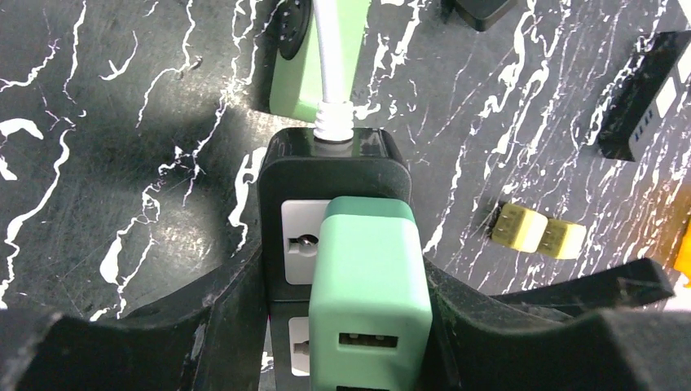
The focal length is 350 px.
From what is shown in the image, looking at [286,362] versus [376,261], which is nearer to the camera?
[376,261]

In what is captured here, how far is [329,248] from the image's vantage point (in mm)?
91

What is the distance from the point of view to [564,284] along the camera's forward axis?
207 millimetres

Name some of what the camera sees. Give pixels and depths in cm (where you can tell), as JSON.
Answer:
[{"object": "white cable", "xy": [331, 73]}, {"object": "green power strip", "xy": [303, 81], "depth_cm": 17.0}, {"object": "green USB charger", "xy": [371, 286], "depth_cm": 8.1}]

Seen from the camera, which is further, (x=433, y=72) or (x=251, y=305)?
(x=433, y=72)

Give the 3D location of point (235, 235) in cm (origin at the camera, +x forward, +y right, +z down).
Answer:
(22.2, -6.5, 2.3)

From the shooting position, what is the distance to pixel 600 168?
1.401 feet

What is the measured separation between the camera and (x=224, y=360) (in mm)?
74

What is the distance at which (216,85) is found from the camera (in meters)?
0.193

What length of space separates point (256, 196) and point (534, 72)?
27.5 centimetres

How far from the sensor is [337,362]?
0.277ft

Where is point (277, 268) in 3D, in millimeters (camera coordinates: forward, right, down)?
(117, -21, 23)

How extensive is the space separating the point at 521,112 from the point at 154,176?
1.015 feet

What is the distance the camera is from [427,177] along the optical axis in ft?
0.948

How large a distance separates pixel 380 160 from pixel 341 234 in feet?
0.084

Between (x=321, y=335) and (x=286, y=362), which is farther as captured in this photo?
(x=286, y=362)

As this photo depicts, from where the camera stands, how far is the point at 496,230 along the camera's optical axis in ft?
1.136

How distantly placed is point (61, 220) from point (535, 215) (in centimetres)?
36.4
